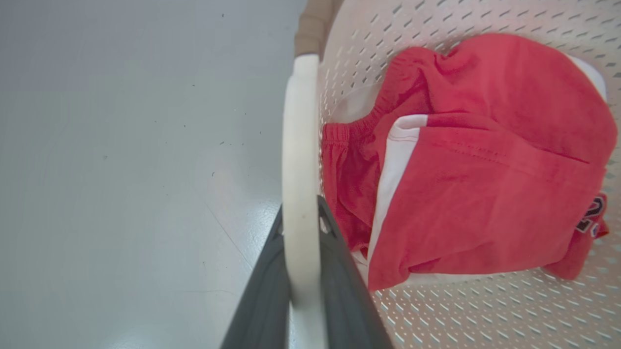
Tell me how far into the scene the point at (x=161, y=183) sits, measured from the camera. (Unit: metres) Just the number.
0.229
Which is nearer to us in this shot, the point at (x=522, y=230) or the point at (x=142, y=269)?
point at (x=522, y=230)
Out of the point at (x=486, y=295) and the point at (x=80, y=276), which is closer in?
point at (x=486, y=295)
Q: distance between the point at (x=203, y=333) and the point at (x=522, y=230) in metres? Just the number.
0.288
Length of the straight line joining the point at (x=80, y=276) and the point at (x=142, y=269) in metres? Just the number.
0.073
How far is the point at (x=140, y=309) from where the picture was taken in metres? Just the number.
0.239
